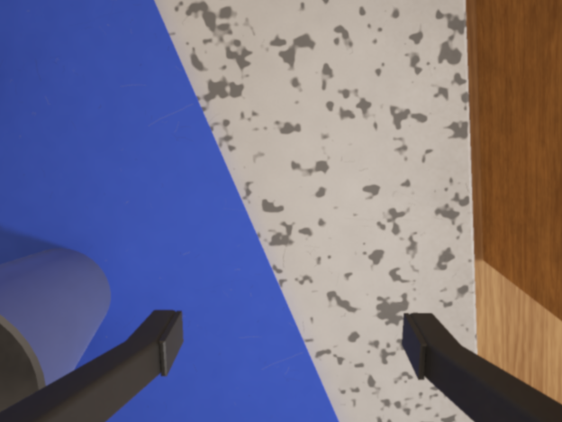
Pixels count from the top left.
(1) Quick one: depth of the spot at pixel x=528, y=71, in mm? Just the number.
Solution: 693
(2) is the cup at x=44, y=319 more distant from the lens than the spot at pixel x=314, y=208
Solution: nope
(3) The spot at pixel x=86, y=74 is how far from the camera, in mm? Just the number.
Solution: 234
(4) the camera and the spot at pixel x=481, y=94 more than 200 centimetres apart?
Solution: nope
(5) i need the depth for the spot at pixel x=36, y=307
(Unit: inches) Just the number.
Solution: 7.2
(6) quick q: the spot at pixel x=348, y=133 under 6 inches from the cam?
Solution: nope
